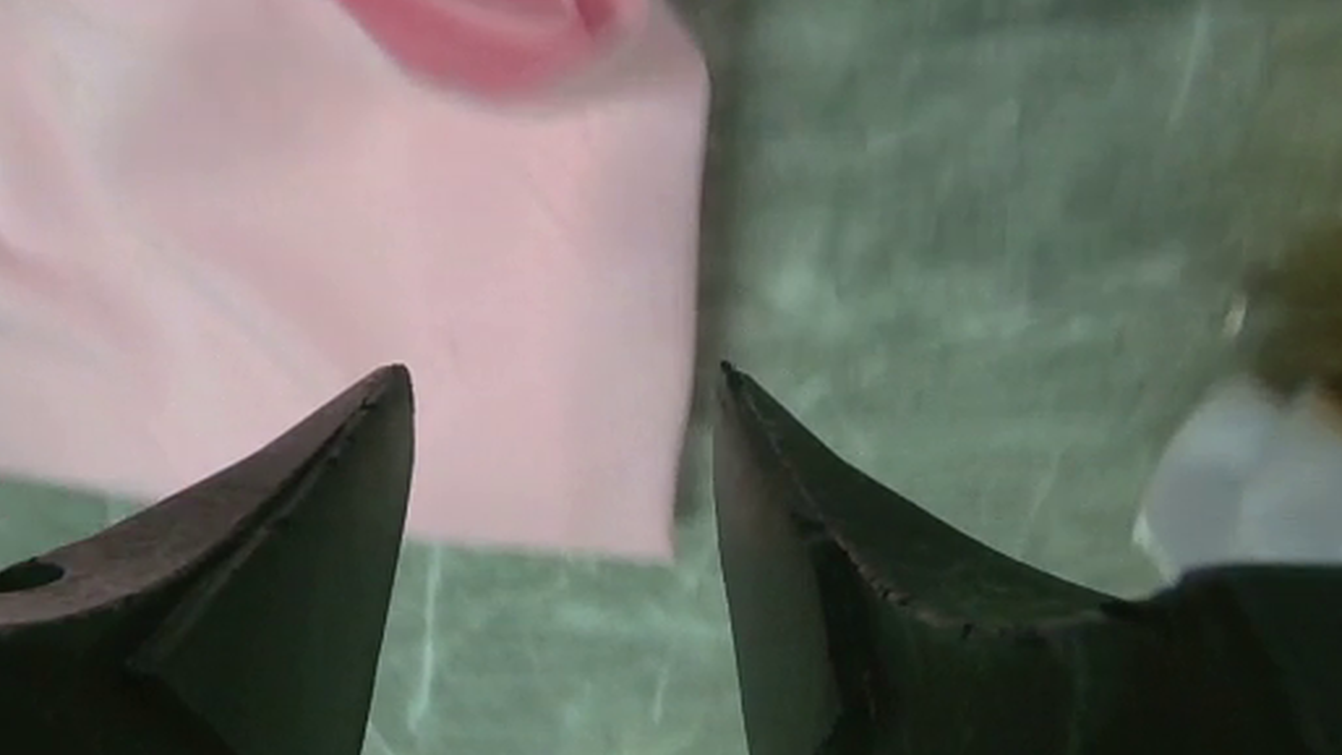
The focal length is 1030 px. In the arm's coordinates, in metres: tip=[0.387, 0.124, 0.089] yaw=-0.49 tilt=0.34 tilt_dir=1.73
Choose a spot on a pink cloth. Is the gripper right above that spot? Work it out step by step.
Pink cloth: at (212, 53)
Spot straight below the gripper: (629, 200)
Gap right in the picture ≈ -0.080 m
Gap up in the picture ≈ 0.023 m
Picture right, in the arm's axes = (cos(yaw), sin(yaw)) = (cos(-0.49), sin(-0.49)) = (0.882, -0.471)
Picture up, in the arm's axes = (-sin(yaw), cos(yaw)) = (0.471, 0.882)
Move = gap right × picture right + gap up × picture up = -0.080 × (0.882, -0.471) + 0.023 × (0.471, 0.882) = (-0.060, 0.058) m
Target = tip + move = (0.387, 0.124) + (-0.060, 0.058) = (0.327, 0.182) m
Length of the move = √((-0.060)² + 0.058²) = 0.083 m
Lined up (within 0.02 m)? 0.083 ≥ 0.02, so no
